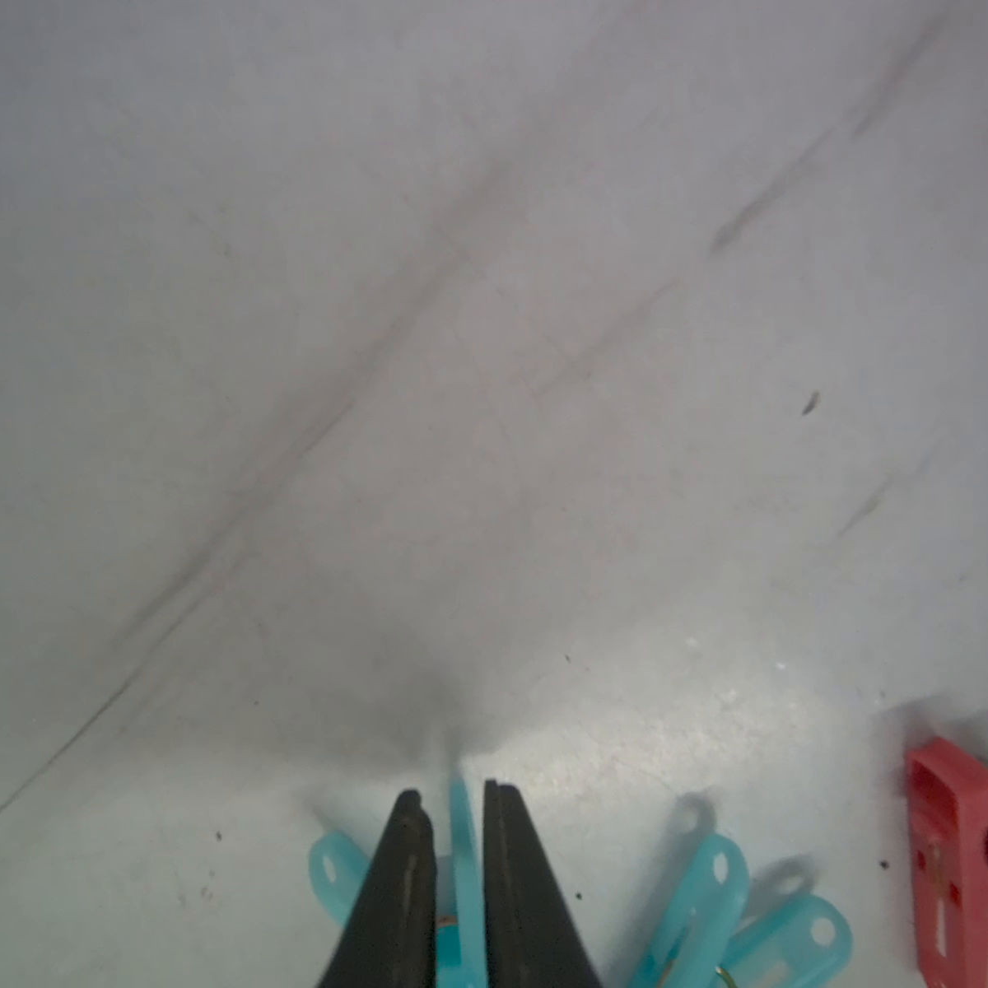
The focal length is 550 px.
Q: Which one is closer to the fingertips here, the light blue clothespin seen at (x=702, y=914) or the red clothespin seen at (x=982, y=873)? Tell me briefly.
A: The light blue clothespin is the nearer one.
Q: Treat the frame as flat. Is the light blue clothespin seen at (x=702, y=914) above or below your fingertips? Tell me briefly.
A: The light blue clothespin seen at (x=702, y=914) appears below the fingertips in the frame.
